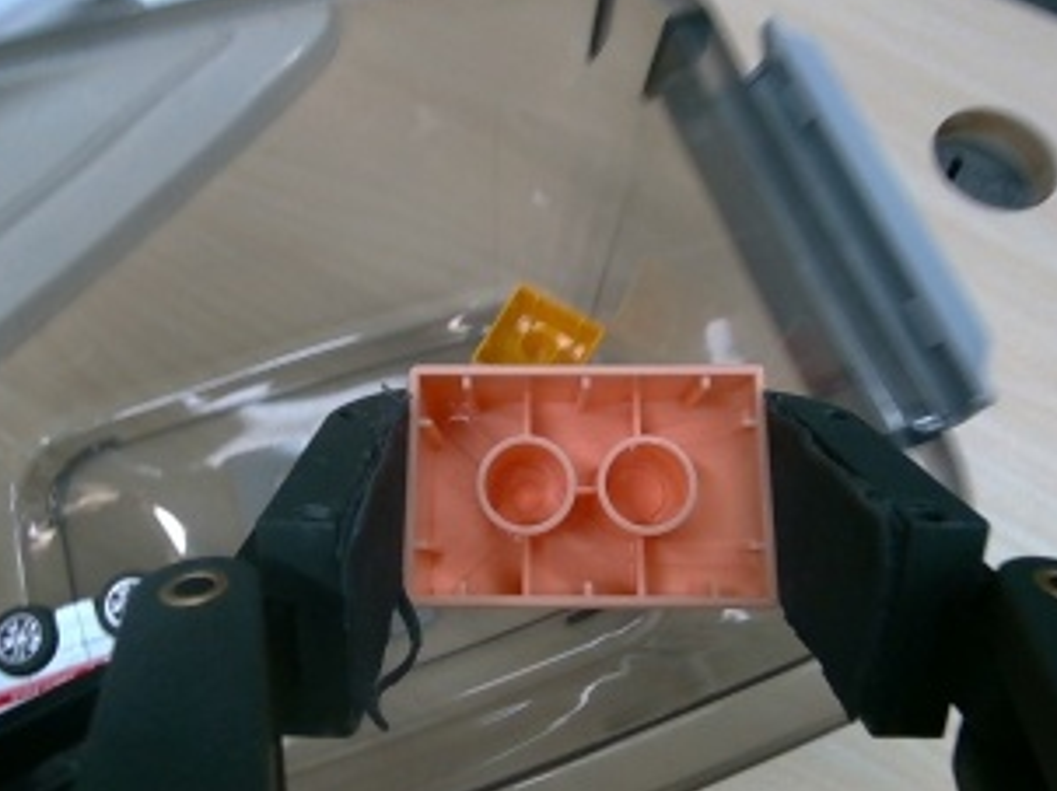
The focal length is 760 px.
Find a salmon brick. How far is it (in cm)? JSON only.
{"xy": [586, 488], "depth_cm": 9.2}
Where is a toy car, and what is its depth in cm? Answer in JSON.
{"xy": [43, 649], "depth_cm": 18.8}
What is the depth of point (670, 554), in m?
0.091
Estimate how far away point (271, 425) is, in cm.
25.6
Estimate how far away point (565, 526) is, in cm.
9.2
